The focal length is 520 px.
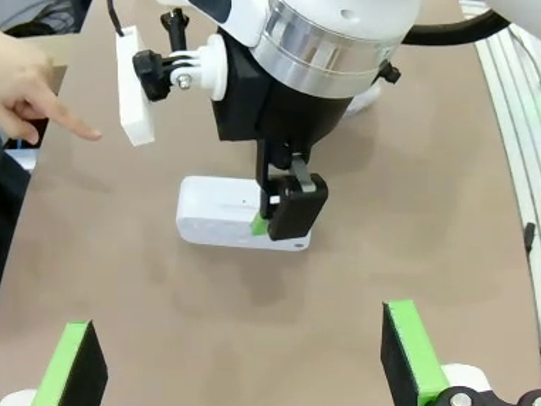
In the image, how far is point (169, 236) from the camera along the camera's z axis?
0.56 m

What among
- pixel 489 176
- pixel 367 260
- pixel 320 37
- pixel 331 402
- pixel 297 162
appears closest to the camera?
pixel 320 37

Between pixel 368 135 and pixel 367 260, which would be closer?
pixel 367 260

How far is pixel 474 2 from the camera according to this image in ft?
3.24

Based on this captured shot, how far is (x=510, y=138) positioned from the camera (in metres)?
0.81

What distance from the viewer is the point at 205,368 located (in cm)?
49.2

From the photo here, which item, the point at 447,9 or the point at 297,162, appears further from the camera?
the point at 447,9

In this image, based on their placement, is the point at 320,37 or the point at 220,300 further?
the point at 220,300

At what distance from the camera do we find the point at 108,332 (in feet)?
1.66

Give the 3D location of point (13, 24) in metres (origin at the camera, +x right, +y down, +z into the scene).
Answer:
(-1.167, -0.810, 2.055)

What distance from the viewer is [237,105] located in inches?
11.64

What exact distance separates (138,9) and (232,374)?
55.8 centimetres

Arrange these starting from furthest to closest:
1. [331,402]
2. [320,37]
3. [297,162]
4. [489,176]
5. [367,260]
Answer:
[489,176], [367,260], [331,402], [297,162], [320,37]

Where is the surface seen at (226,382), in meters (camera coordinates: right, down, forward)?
(-0.041, 0.176, 0.485)

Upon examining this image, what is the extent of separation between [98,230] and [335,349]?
0.953ft

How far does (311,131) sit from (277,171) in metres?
0.05

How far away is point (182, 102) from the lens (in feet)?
2.14

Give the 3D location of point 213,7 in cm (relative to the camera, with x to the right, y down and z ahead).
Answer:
(-3.1, -10.9, 27.3)

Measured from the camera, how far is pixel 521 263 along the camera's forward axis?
54.8 centimetres

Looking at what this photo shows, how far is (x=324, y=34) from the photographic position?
0.24m

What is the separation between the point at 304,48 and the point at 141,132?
3.98 inches

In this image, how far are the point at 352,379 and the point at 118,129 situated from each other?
1.340 feet

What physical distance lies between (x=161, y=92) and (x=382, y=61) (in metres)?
0.13
